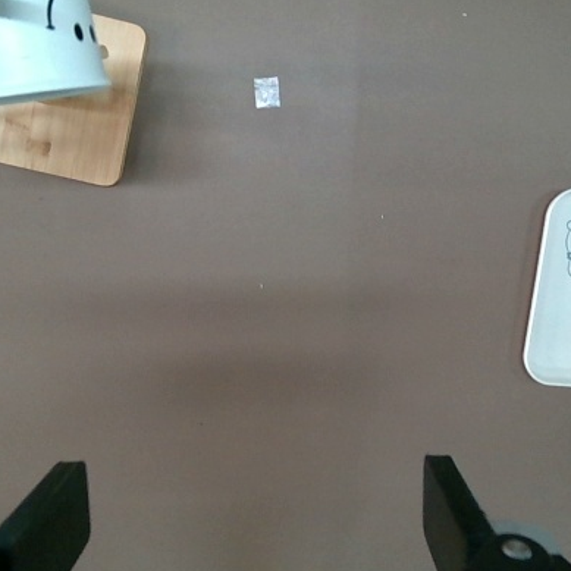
**Question:** If the gripper moved sideways into the mug, which side of the gripper, left or right, would lead into the contact, as the camera sees it?
**Answer:** Left.

**Question:** During a left-to-right gripper sweep in the camera's view, is the mug reached before or after the gripper's present spot?
**Answer:** Before.

